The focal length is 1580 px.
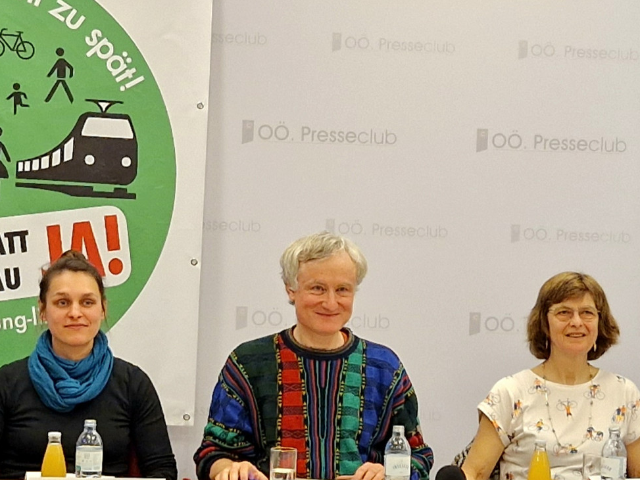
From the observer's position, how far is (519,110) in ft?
16.3

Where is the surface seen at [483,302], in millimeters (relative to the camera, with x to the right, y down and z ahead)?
(514, 198, 4958)

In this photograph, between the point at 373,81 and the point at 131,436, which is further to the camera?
the point at 373,81

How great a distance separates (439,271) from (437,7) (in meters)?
0.81

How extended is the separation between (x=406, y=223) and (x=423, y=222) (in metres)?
0.05

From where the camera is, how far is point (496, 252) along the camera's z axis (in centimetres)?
496

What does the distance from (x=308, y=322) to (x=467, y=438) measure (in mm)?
1372

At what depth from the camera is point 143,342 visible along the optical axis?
4.75 metres

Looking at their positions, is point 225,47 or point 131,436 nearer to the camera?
point 131,436

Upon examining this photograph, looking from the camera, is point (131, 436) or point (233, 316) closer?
point (131, 436)

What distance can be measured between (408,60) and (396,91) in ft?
0.33

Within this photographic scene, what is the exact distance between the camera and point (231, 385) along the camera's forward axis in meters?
3.80

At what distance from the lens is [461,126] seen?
16.3 ft

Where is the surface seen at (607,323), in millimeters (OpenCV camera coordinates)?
(721, 210, 3963)

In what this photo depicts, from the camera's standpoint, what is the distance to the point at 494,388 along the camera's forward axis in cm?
404

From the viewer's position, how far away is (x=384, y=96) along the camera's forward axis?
194 inches

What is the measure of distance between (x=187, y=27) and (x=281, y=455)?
6.32ft

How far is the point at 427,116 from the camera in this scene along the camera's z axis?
4.95 metres

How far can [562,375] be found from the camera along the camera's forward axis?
4029 mm

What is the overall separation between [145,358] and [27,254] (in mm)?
468

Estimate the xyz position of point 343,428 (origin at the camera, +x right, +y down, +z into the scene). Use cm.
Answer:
(6, 45, 379)
